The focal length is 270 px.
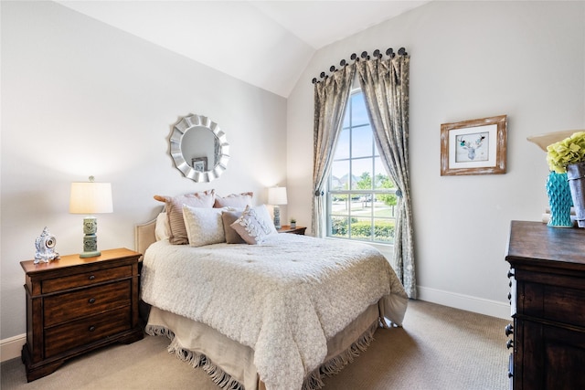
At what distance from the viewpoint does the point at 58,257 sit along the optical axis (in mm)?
2123

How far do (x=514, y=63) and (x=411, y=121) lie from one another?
3.28 feet

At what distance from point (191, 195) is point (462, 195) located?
2868mm

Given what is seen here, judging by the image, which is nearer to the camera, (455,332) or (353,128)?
(455,332)

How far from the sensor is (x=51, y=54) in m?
2.24

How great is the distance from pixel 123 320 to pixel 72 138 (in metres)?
1.60

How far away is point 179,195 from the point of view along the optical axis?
3.09 metres

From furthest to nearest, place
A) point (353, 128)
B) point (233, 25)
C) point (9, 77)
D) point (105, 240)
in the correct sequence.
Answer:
point (353, 128)
point (233, 25)
point (105, 240)
point (9, 77)

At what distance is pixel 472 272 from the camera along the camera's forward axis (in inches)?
111

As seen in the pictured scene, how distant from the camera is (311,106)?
13.7ft

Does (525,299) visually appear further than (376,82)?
No

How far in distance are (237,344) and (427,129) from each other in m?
2.84

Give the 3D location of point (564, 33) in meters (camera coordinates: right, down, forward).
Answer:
(2.34, -1.39, 2.35)

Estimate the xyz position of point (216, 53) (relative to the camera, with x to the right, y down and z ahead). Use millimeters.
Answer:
(-926, -1719, 3311)

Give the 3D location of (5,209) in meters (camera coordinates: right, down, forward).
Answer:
(-2.14, 0.11, 2.04)

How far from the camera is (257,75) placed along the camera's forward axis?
3861 millimetres

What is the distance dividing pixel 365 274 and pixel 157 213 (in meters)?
2.18

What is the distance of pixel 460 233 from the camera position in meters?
2.89

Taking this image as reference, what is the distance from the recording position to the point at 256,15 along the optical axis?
10.5ft

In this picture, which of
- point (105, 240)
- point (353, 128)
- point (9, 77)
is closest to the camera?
point (9, 77)

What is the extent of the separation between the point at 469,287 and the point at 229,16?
390 centimetres

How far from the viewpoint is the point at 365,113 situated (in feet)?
12.1
